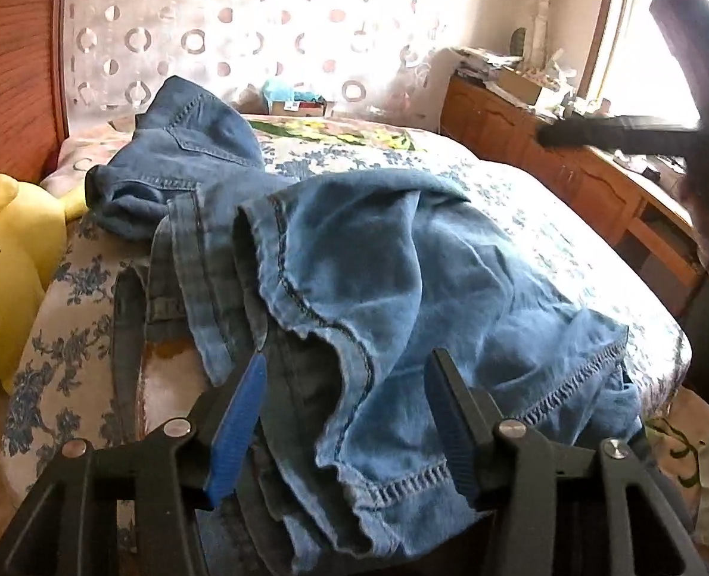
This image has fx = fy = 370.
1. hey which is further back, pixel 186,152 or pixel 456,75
pixel 456,75
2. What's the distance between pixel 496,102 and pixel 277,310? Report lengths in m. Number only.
2.01
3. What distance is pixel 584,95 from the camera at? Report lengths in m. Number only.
1.50
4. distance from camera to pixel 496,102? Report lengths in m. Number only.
1.70
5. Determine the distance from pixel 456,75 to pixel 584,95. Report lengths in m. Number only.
0.80
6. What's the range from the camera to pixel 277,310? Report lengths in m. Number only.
0.15
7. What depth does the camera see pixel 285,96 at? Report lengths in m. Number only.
1.72
